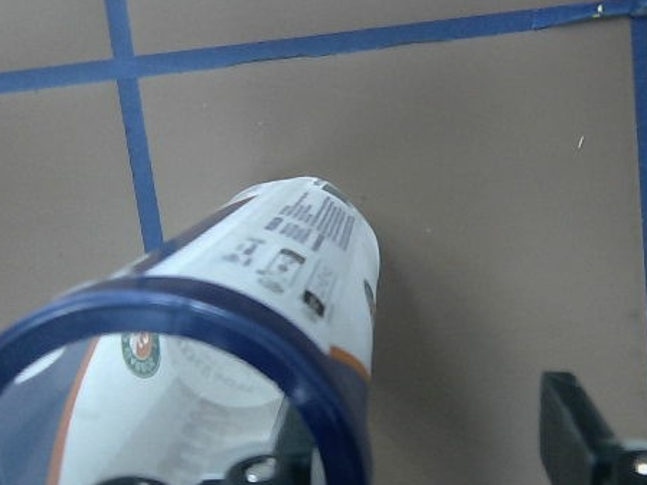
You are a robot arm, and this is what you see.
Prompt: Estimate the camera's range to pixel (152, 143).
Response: Approx. 33.0cm

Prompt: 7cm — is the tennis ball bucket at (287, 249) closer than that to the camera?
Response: No

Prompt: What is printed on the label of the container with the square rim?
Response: The container's rim is round, not square, and its label has small text, pictures and a round logo.

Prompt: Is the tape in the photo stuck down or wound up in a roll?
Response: The tape is stuck down on the surface in strips.

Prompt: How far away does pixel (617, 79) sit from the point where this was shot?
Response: Approx. 30.5cm

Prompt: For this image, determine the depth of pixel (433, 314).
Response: Approx. 32.6cm

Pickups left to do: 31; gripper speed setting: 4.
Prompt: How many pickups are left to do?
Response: 31 pickups

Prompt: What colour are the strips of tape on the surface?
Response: Blue

